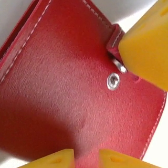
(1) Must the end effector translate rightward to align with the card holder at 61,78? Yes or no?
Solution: no
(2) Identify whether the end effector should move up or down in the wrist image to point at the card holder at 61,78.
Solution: up
